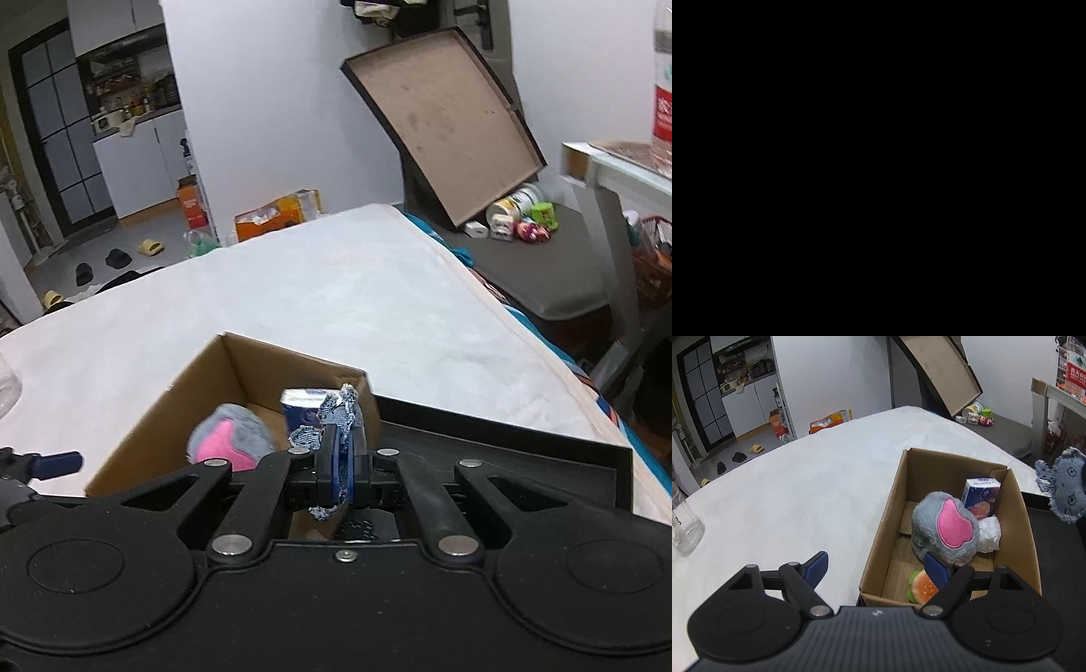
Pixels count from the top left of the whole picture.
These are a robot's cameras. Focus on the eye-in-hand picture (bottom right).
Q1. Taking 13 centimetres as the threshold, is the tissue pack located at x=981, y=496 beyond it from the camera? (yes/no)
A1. yes

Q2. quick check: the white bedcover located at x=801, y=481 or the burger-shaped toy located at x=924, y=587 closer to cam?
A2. The burger-shaped toy.

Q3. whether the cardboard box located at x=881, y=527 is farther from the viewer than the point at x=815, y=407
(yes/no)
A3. no

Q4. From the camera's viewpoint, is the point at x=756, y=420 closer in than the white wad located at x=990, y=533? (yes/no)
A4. no

